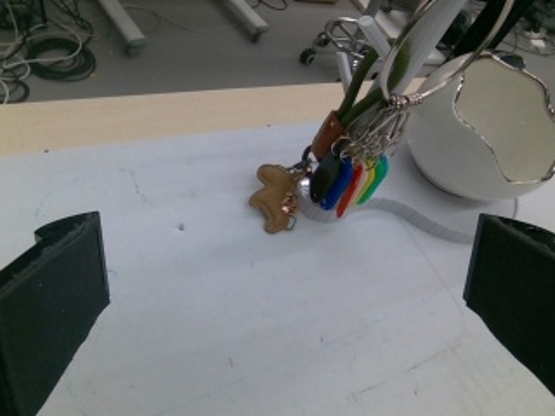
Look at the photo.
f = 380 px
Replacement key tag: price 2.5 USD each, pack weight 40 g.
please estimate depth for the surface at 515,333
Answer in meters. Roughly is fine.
0.08
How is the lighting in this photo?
The lighting is fairly soft and even, with no harsh shadows across the white surface.
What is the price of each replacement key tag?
2.5 USD
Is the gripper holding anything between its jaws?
No, the dark jaws are open and there is nothing gripped between them.
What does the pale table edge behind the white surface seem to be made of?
It seems to be made of light-coloured wood or a wood-look laminate.
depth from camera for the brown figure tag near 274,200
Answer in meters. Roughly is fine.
0.30
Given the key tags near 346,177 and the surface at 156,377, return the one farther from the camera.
key tags near 346,177
